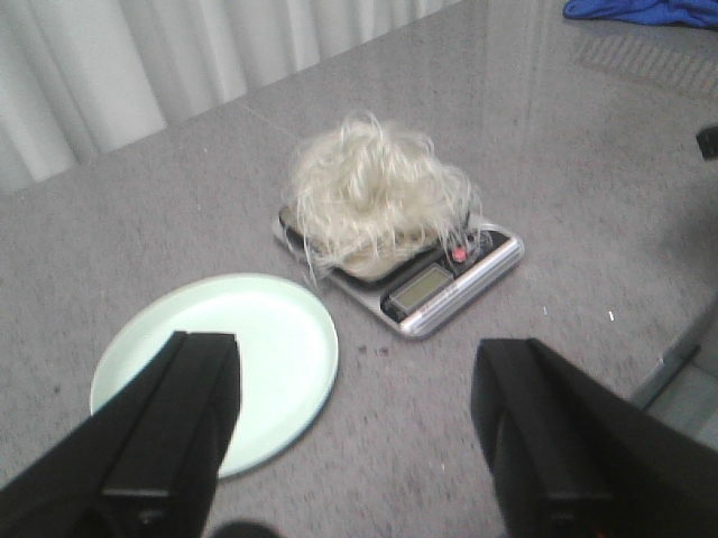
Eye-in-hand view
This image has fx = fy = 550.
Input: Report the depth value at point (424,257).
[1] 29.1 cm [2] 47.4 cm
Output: [2] 47.4 cm
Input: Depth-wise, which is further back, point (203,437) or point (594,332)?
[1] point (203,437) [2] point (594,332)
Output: [2] point (594,332)
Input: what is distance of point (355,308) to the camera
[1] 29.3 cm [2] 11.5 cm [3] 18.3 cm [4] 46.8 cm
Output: [4] 46.8 cm
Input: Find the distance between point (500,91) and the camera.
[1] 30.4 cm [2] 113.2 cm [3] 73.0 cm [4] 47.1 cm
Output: [3] 73.0 cm
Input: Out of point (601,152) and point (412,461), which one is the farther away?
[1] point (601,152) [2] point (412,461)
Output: [1] point (601,152)
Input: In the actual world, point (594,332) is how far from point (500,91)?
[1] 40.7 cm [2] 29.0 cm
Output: [1] 40.7 cm
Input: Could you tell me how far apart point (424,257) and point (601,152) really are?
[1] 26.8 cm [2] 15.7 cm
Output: [1] 26.8 cm
